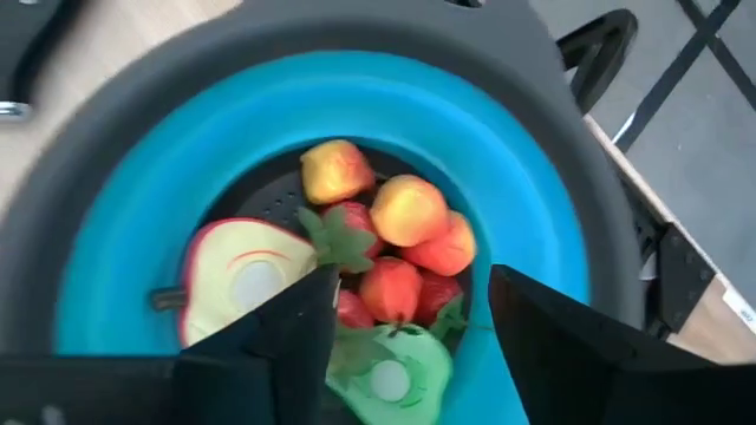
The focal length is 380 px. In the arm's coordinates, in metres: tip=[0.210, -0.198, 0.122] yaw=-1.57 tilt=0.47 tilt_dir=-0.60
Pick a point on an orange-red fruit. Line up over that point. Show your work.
Orange-red fruit: at (408, 211)
Going straight down, the gripper lands at: (370, 261)
Offset right in the picture ≈ 0.014 m
Offset up in the picture ≈ 0.020 m
Picture right, in the arm's axes = (cos(yaw), sin(yaw)) = (cos(-1.57), sin(-1.57)) = (0.001, -1.000)
Picture up, in the arm's axes = (-sin(yaw), cos(yaw)) = (1.000, 0.001)
Move = offset right · picture right + offset up · picture up = 0.014 · (0.001, -1.000) + 0.020 · (1.000, 0.001) = (0.020, -0.014) m
Goal = tip + move = (0.210, -0.198) + (0.020, -0.014) = (0.230, -0.212) m
Length of the move = √(0.020² + (-0.014)²) = 0.024 m
Lined up before moving (within 0.02 m)? 0.024 ≥ 0.02, so no
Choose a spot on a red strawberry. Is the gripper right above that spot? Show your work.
Red strawberry: at (356, 318)
Going straight down, the gripper lands at: (370, 261)
Offset right in the picture ≈ -0.004 m
Offset up in the picture ≈ -0.026 m
Picture right, in the arm's axes = (cos(yaw), sin(yaw)) = (cos(-1.57), sin(-1.57)) = (0.001, -1.000)
Picture up, in the arm's axes = (-sin(yaw), cos(yaw)) = (1.000, 0.001)
Move = offset right · picture right + offset up · picture up = -0.004 · (0.001, -1.000) + (-0.026) · (1.000, 0.001) = (-0.026, 0.004) m
Goal = tip + move = (0.210, -0.198) + (-0.026, 0.004) = (0.184, -0.194) m
Length of the move = √((-0.026)² + 0.004²) = 0.026 m
Lined up (within 0.02 m)? 0.026 ≥ 0.02, so no
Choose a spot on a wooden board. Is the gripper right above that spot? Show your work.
Wooden board: at (122, 27)
Going straight down, the gripper lands at: (370, 261)
Offset right in the picture ≈ -0.102 m
Offset up in the picture ≈ 0.100 m
Picture right, in the arm's axes = (cos(yaw), sin(yaw)) = (cos(-1.57), sin(-1.57)) = (0.001, -1.000)
Picture up, in the arm's axes = (-sin(yaw), cos(yaw)) = (1.000, 0.001)
Move = offset right · picture right + offset up · picture up = -0.102 · (0.001, -1.000) + 0.100 · (1.000, 0.001) = (0.100, 0.102) m
Goal = tip + move = (0.210, -0.198) + (0.100, 0.102) = (0.310, -0.096) m
Length of the move = √(0.100² + 0.102²) = 0.143 m
Lined up (within 0.02 m)? 0.143 ≥ 0.02, so no
